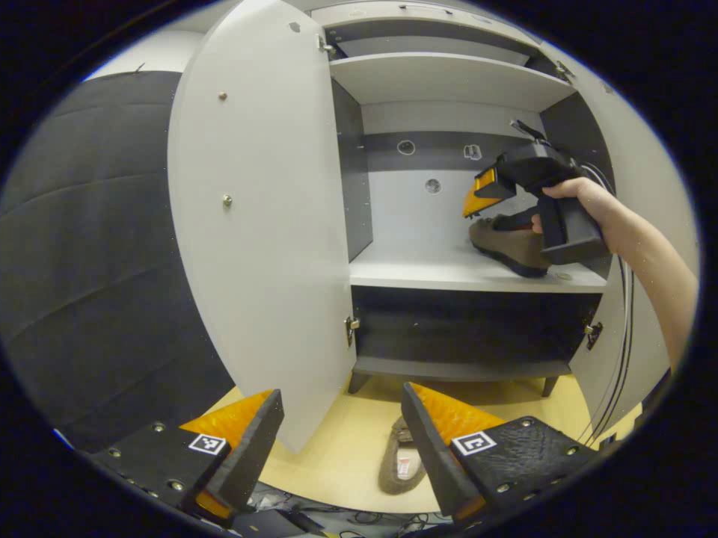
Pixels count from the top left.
Which of the point at (280,356) and the point at (169,246) is the camera farther from?
[A] the point at (280,356)
[B] the point at (169,246)
Answer: [B]
The point at (402,355) and the point at (446,314): which of them is farther from the lens?
[A] the point at (446,314)
[B] the point at (402,355)
Answer: [A]
How much is the distance from the point at (417,202) to the point at (169,246)?
[A] 78 cm
[B] 39 cm
Answer: [A]
